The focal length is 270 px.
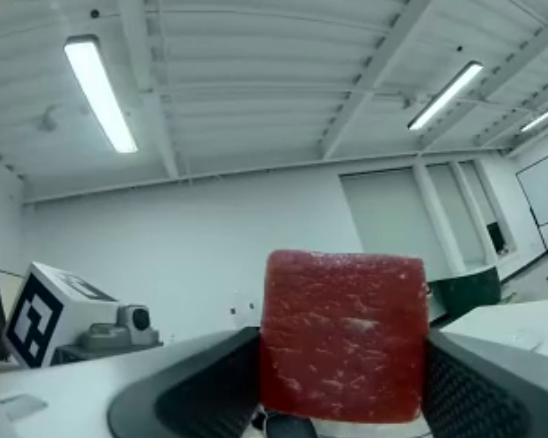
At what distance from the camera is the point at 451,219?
4.066 metres

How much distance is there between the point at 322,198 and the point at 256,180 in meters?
0.944

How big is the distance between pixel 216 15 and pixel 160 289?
278.0 cm

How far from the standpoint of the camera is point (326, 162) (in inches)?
150.86

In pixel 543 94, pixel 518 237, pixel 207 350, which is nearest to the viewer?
pixel 207 350

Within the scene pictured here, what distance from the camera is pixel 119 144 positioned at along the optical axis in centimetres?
220.7

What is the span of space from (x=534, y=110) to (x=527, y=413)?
574.7cm

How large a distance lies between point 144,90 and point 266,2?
1.090 meters

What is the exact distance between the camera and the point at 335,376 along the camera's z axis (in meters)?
0.088

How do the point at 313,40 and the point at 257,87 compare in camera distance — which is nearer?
the point at 313,40

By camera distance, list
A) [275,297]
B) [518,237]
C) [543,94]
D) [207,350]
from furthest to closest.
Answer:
[518,237] > [543,94] > [275,297] > [207,350]

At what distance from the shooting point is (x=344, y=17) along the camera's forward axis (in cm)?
174.2

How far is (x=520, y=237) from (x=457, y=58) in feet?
13.261

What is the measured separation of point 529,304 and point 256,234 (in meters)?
2.954

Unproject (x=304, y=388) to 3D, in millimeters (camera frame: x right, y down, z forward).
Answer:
(8, 62, 90)

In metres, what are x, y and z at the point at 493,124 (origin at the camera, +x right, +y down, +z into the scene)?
(4.133, -1.842, 3.917)

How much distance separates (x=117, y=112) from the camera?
1.846 m

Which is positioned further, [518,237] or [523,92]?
[518,237]

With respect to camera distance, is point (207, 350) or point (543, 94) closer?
point (207, 350)

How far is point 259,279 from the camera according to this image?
3.305 m

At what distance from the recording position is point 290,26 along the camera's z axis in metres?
1.791

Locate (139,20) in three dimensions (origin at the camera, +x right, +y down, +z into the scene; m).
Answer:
(-0.913, -1.198, 1.457)

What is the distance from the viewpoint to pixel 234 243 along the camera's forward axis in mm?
3397
